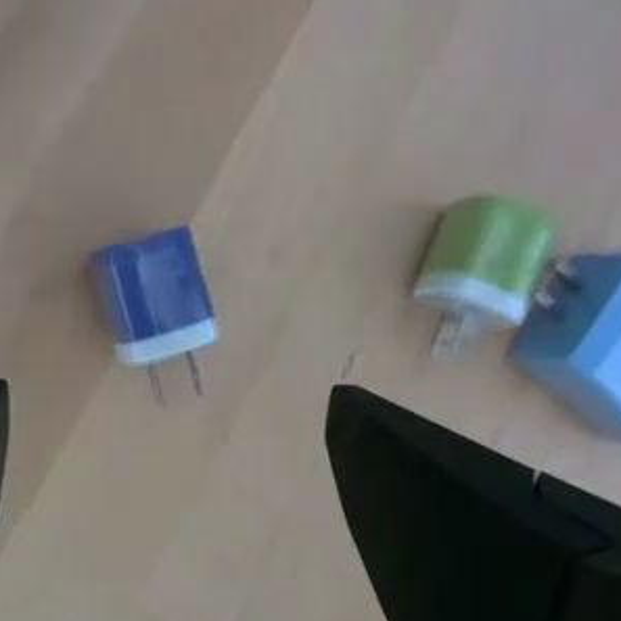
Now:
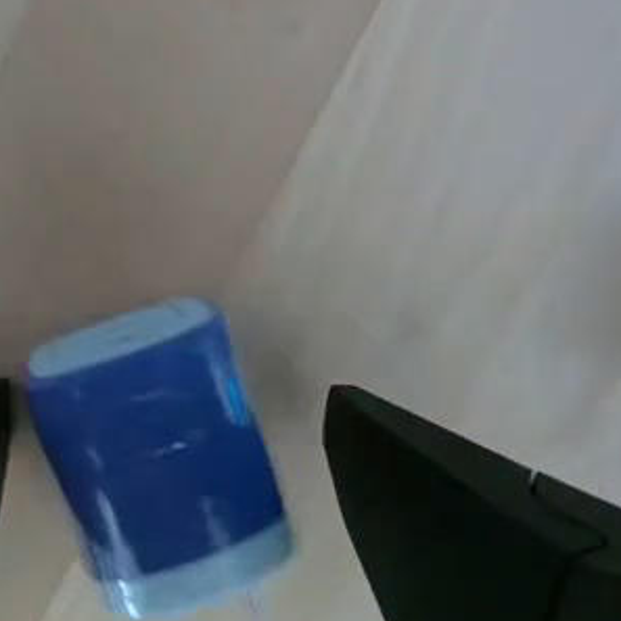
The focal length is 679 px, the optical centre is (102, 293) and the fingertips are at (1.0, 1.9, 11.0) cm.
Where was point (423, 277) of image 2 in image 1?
[279, 233]
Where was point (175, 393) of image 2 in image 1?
[165, 254]
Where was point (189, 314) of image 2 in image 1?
[169, 228]
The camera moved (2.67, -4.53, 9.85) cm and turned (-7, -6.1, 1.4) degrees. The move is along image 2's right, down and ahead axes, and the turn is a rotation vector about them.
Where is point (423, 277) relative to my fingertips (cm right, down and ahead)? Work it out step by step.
Match in image 1: (279, 233)
Lens distortion: small
Corrected for the turn = (279, 233) rotated by (7, 6.1, -1.4) degrees = (360, 139)
Disparity in y = 139 - 277 = -138 px
Pixels from centre = 139 - 293 = -154 px
Depth = (focal length × move down - pixels from centre × move ahead) / disparity = (679 × (-4.53) - (-154) × 9.85) / (-138) = (-3075.87 - (-1516.9)) / (-138) = -1558.97 / (-138) = 11.3 cm
Right of the camera = (x - centre x) × depth / focal length = (423 - 102) × 11.3 / 679 = 5.3 cm
Down from the camera = (y - centre y) × depth / focal length = (277 - 293) × 11.3 / 679 = -0.3 cm
From the fingertips = (right, down, depth) - fingertips = (5.3, -0.3, 11.3) - (1.0, 1.9, 11.0) = (4.3, -2.2, 0.3) cm
Would the fingertips close on that exact spot? no
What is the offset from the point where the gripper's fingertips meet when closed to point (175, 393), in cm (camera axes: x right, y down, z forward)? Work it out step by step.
Match in image 1: (165, 254)
Lens distortion: small
Corrected for the turn = (165, 254) rotated by (7, 6.1, -1.4) degrees = (238, 166)
Disparity in y = 166 - 393 = -227 px
Pixels from centre = 166 - 293 = -127 px
Depth = (focal length × move down - pixels from centre × move ahead) / disparity = (679 × (-4.53) - (-127) × 9.85) / (-227) = (-3075.87 - (-1250.95)) / (-227) = -1824.92 / (-227) = 8.0 cm
Right of the camera = (x - centre x) × depth / focal length = (175 - 102) × 8.0 / 679 = 0.9 cm
Down from the camera = (y - centre y) × depth / focal length = (393 - 293) × 8.0 / 679 = 1.2 cm
From the fingertips = (right, down, depth) - fingertips = (0.9, 1.2, 8.0) - (1.0, 1.9, 11.0) = (-0.1, -0.7, -3.0) cm
Would the fingertips close on that exact spot? maybe
